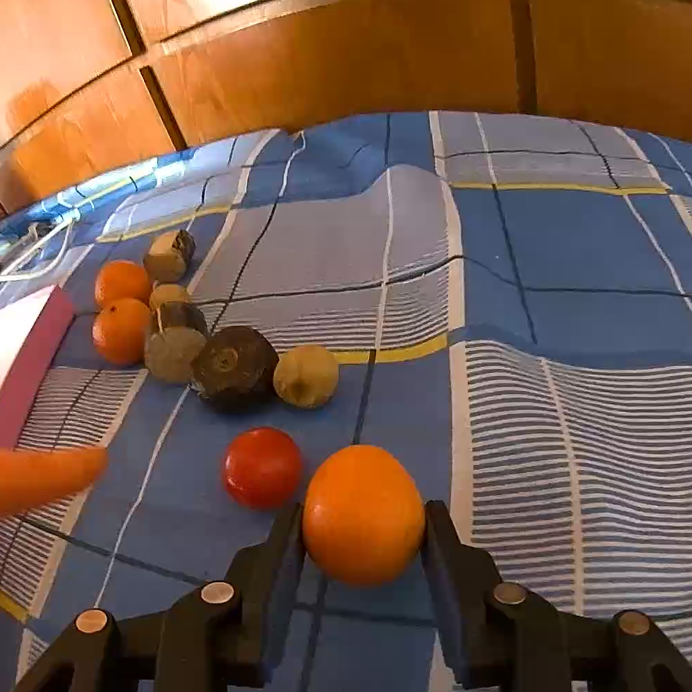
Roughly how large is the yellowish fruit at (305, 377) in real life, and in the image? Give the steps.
Physical size ≈ 2.6 cm
Opposite edges: (274, 377), (338, 377)
Apparent size = 338 − 274 = 64 px
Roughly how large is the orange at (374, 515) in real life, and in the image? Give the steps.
Physical size ≈ 3.1 cm
Opposite edges: (302, 515), (423, 515)
Apparent size = 423 − 302 = 121 px
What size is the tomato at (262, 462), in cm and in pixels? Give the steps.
Physical size ≈ 2.9 cm
Opposite edges: (262, 427), (262, 508)
Apparent size = 508 − 427 = 81 px
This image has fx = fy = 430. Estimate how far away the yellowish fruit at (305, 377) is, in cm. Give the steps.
Distance from the camera = focal length × physical size / apparent size = 430 × 2.6 / 64 = 17.5 cm
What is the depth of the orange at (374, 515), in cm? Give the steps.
Distance from the camera = focal length × physical size / apparent size = 430 × 3.1 / 121 = 11.0 cm
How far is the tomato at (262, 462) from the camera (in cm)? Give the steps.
Distance from the camera = focal length × physical size / apparent size = 430 × 2.9 / 81 = 15.4 cm
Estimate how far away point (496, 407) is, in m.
0.147
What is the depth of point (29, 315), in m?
0.253
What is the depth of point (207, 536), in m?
0.148
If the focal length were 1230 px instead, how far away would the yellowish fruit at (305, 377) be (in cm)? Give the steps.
Distance from the camera = focal length × physical size / apparent size = 1230 × 2.6 / 64 = 50.0 cm
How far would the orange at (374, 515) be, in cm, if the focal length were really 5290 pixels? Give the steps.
Distance from the camera = focal length × physical size / apparent size = 5290 × 3.1 / 121 = 135.5 cm
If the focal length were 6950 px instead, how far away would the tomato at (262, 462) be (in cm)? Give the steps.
Distance from the camera = focal length × physical size / apparent size = 6950 × 2.9 / 81 = 248.8 cm
